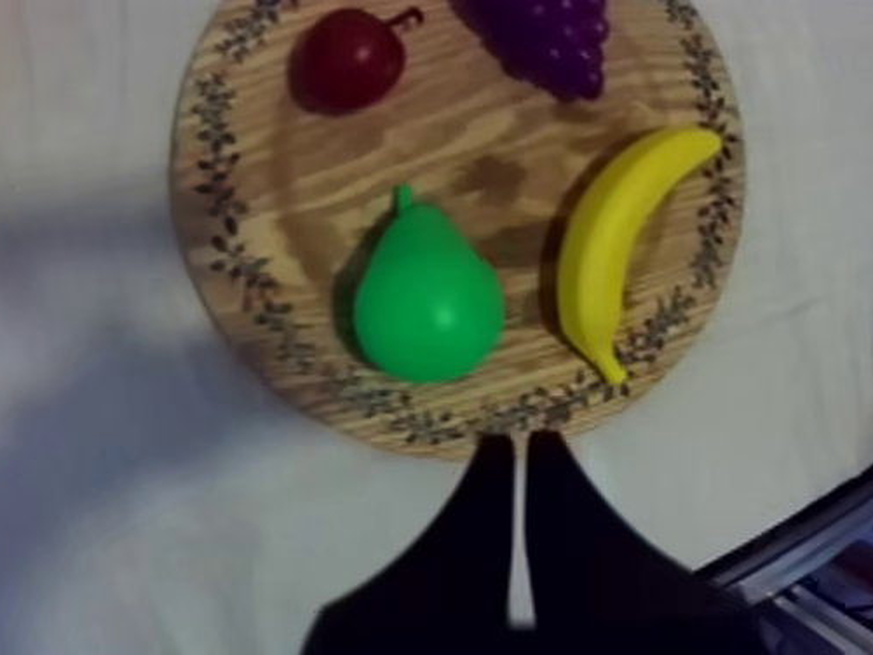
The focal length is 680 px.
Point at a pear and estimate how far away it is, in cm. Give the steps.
Pixel: (427, 305)
Opposite edges: (401, 378), (459, 234)
Size in pixels = √((459 - 401)² + (378 - 234)²) = 155 px
True size ≈ 7.3 cm
Distance from the camera = focal length × true size / size in pixels = 680 × 7.3 / 155 = 32.0 cm
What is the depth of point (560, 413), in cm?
37.2
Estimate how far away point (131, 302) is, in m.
0.307
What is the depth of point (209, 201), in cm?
30.7
